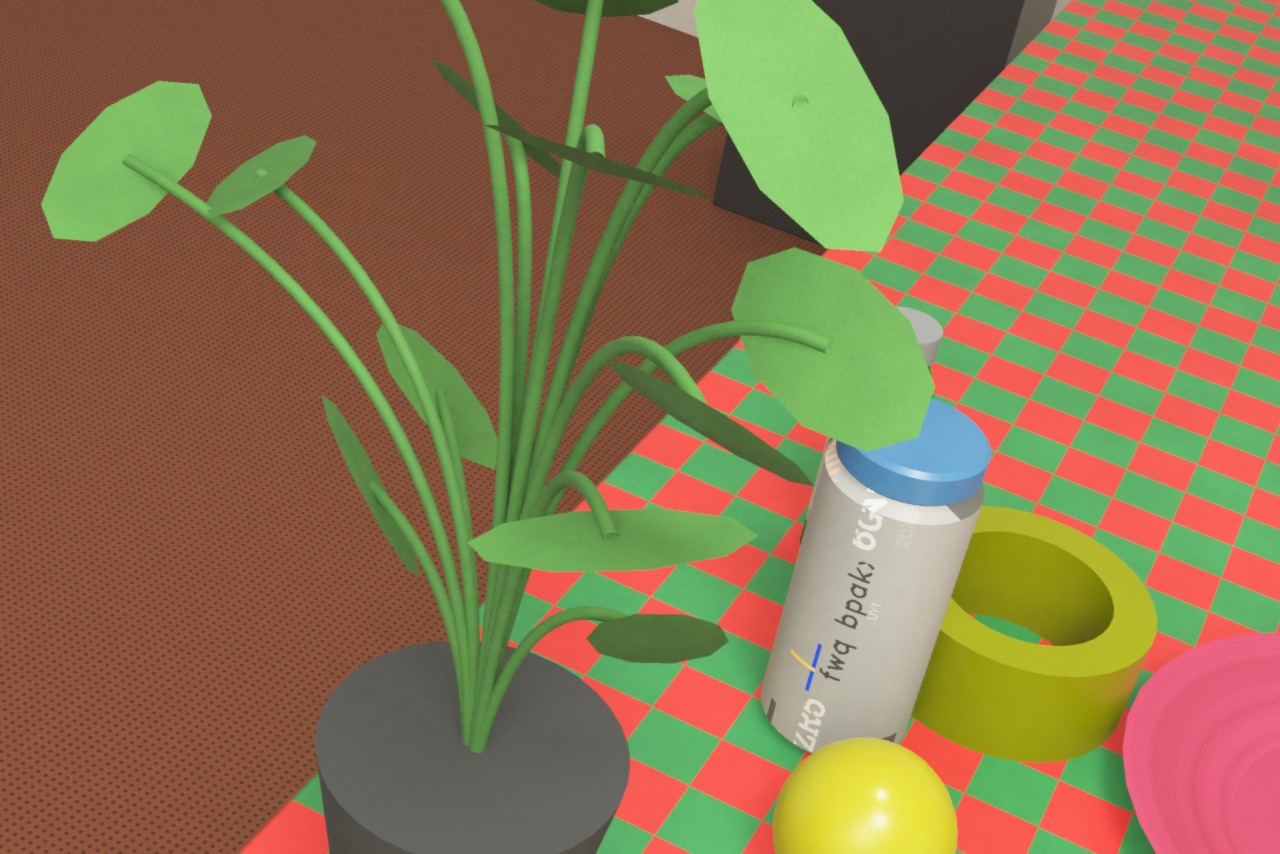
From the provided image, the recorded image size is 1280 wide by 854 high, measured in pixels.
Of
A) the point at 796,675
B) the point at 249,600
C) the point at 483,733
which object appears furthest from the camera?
the point at 249,600

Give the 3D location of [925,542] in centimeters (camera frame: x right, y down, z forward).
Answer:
(10.5, 4.3, 68.0)

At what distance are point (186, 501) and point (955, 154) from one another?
3.504ft

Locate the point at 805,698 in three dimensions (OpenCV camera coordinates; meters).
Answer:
(0.065, 0.107, 0.731)

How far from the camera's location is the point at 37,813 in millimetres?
1624

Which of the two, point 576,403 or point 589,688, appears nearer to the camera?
point 576,403

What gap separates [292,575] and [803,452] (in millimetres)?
1118

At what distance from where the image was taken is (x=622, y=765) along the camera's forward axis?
1.957ft

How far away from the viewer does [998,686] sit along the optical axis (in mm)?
748

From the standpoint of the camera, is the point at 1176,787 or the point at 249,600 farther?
the point at 249,600

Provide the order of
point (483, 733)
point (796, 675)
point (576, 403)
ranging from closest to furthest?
point (576, 403) < point (483, 733) < point (796, 675)

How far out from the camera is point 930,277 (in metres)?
1.11

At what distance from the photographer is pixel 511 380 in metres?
0.51

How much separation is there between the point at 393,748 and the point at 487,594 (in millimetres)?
68

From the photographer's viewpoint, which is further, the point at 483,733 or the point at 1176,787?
the point at 1176,787

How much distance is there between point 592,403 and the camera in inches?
91.08

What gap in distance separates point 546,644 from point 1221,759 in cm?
28.8

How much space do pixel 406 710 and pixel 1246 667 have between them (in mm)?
408

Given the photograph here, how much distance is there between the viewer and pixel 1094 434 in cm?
99.3

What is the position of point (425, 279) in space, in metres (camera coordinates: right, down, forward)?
(-0.290, -0.199, 2.496)

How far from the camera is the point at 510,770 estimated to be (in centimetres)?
58.6

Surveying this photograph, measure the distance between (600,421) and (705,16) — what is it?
154mm

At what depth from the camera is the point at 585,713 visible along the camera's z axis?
0.61 m
